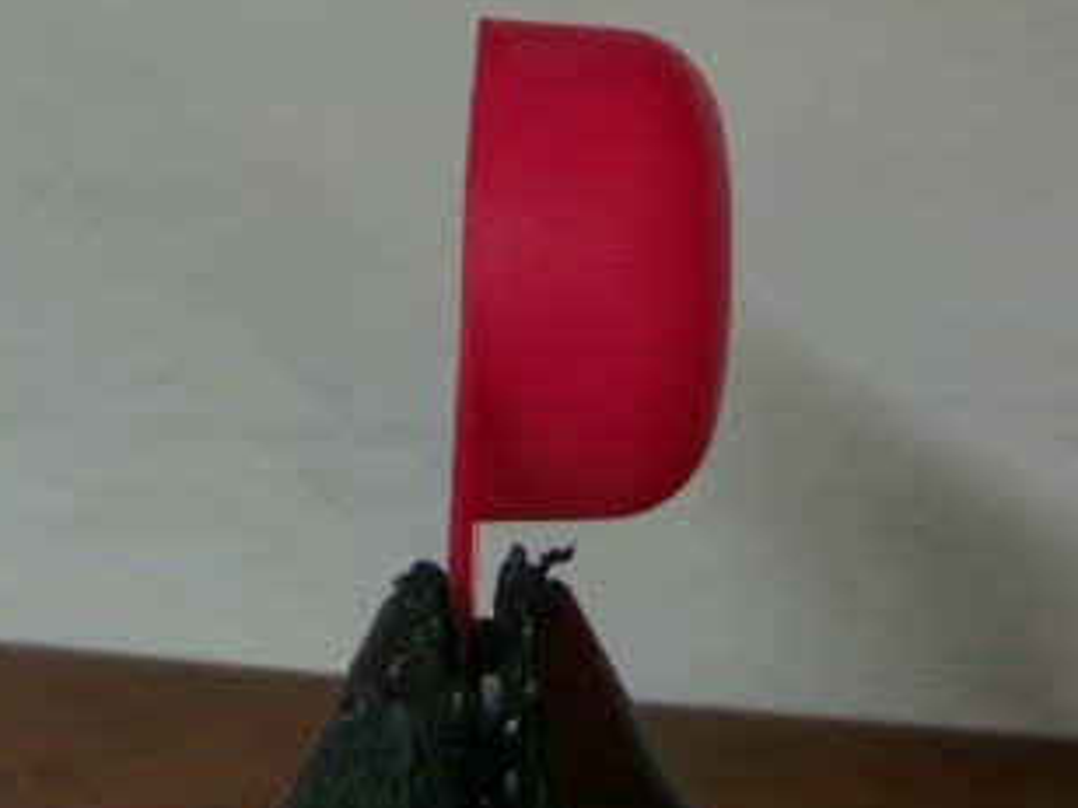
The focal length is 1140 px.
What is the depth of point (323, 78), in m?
0.378
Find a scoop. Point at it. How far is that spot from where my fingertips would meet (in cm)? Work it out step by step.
Where the fingertips would meet: pixel (451, 698), depth ≈ 9.5 cm
Scoop: pixel (593, 323), depth ≈ 9.7 cm
Ahead = object depth − fingertip depth = 9.7 − 9.5 = 0.2 cm
Right of the fingertips ≈ 1.2 cm
Down from the fingertips ≈ -3.1 cm
Straight-line distance = √(ahead² + right² + down²) = √(0.2² + 1.2² + (-3.1)²) = 3.3 cm
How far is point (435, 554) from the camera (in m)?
0.470
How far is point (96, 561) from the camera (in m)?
0.531
